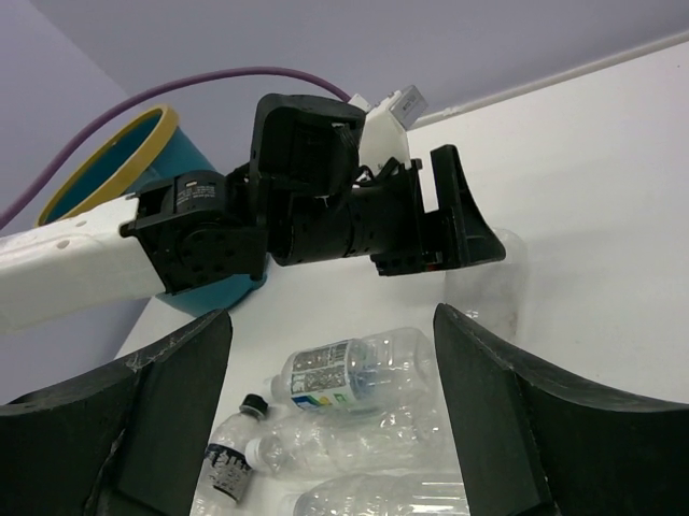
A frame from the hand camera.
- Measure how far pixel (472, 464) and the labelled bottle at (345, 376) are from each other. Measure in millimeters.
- 308 mm.
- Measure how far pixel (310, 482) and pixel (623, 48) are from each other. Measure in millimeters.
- 692 mm.
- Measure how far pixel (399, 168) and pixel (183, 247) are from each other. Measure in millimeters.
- 175 mm.
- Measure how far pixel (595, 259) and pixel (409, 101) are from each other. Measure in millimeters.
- 240 mm.
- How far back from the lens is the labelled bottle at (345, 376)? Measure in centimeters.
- 40.7 cm.
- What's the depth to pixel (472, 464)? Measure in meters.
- 0.106 m.
